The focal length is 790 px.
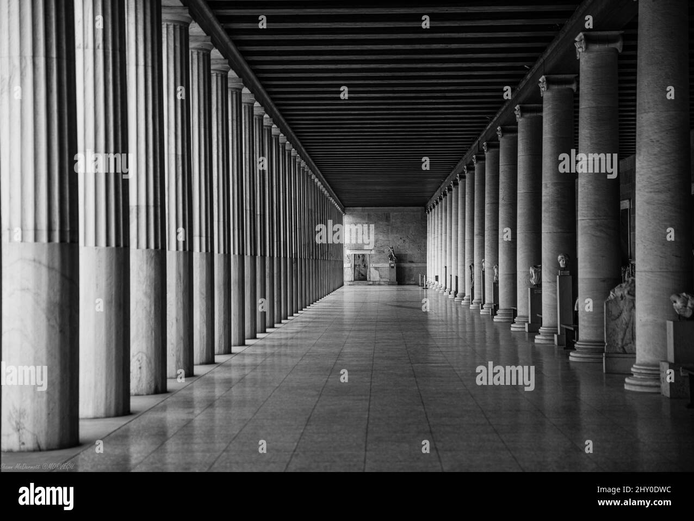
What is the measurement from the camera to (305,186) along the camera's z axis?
159 feet

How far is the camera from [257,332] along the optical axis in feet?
94.9

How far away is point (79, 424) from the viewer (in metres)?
11.3

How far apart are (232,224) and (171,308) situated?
7.24 meters

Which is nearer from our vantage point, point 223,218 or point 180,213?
point 180,213

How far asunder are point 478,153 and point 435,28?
2083cm

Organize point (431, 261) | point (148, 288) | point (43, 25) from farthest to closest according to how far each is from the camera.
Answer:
point (431, 261) → point (148, 288) → point (43, 25)

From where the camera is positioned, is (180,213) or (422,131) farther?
(422,131)

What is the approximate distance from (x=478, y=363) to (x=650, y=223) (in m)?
5.80

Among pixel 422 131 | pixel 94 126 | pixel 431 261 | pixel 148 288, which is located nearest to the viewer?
pixel 94 126

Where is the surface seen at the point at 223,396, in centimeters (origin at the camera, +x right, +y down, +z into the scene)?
(-229, 251, 1467)

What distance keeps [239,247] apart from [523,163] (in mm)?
10685

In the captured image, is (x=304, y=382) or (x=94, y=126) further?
(x=304, y=382)

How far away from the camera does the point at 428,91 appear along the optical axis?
29.3 m

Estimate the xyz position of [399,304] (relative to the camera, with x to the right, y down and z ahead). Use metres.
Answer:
(3.09, 2.59, 46.63)

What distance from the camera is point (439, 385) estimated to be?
15458 mm

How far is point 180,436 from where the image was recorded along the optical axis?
1106cm

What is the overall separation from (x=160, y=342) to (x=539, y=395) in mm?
7226

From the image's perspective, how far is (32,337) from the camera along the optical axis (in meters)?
10.4

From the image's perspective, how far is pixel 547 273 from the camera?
953 inches

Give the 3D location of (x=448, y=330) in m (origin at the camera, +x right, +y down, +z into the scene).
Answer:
(3.65, 2.50, 28.48)

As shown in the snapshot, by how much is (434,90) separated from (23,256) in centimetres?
2125

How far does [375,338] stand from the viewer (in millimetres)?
25299
